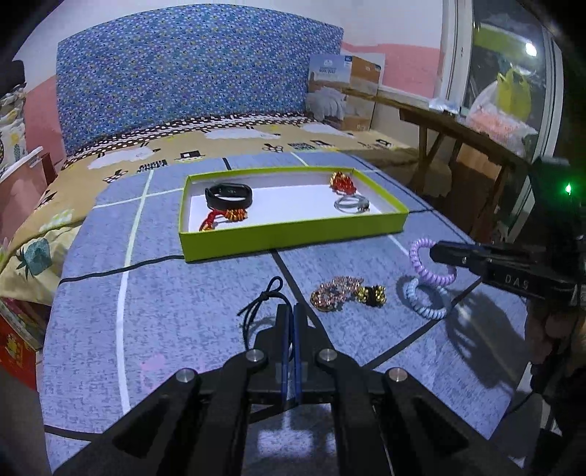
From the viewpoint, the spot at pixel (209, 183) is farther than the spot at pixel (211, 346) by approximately 16.1 cm.
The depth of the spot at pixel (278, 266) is 21.7 cm.
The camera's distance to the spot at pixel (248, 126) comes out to 109.6 cm.
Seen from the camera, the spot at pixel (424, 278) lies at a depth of 17.3 cm.
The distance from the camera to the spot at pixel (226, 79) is 104.8 cm.
